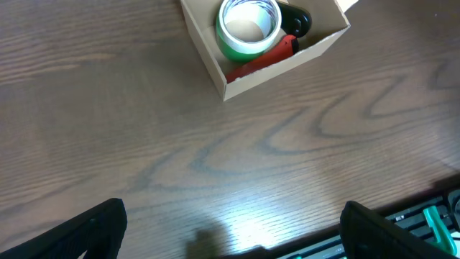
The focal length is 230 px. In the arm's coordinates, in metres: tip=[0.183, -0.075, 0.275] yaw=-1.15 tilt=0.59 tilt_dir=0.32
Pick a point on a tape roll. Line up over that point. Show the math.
Tape roll: pixel (257, 11)
Where the gripper would land: (218, 173)
Error right in the picture ≈ 0.056 m
Error up in the picture ≈ 0.252 m
Picture right, in the arm's axes = (cos(yaw), sin(yaw)) = (cos(-1.15), sin(-1.15)) = (0.408, -0.913)
Picture up, in the arm's axes = (-sin(yaw), cos(yaw)) = (0.913, 0.408)
Move = error right × picture right + error up × picture up = 0.056 × (0.408, -0.913) + 0.252 × (0.913, 0.408) = (0.253, 0.052) m
Goal = tip + move = (0.183, -0.075) + (0.253, 0.052) = (0.436, -0.023) m
Length of the move = √(0.253² + 0.052²) = 0.258 m
Lined up before moving (within 0.02 m)? 0.258 ≥ 0.02, so no
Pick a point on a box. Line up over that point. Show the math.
Box: pixel (329, 24)
Where the gripper would land: (218, 173)
Error right in the picture ≈ 0.159 m
Error up in the picture ≈ 0.220 m
Picture right, in the arm's axes = (cos(yaw), sin(yaw)) = (cos(-1.15), sin(-1.15)) = (0.408, -0.913)
Picture up, in the arm's axes = (-sin(yaw), cos(yaw)) = (0.913, 0.408)
Move = error right × picture right + error up × picture up = 0.159 × (0.408, -0.913) + 0.220 × (0.913, 0.408) = (0.266, -0.055) m
Goal = tip + move = (0.183, -0.075) + (0.266, -0.055) = (0.449, -0.130) m
Length of the move = √(0.266² + (-0.055)²) = 0.272 m
Lined up before moving (within 0.02 m)? 0.272 ≥ 0.02, so no
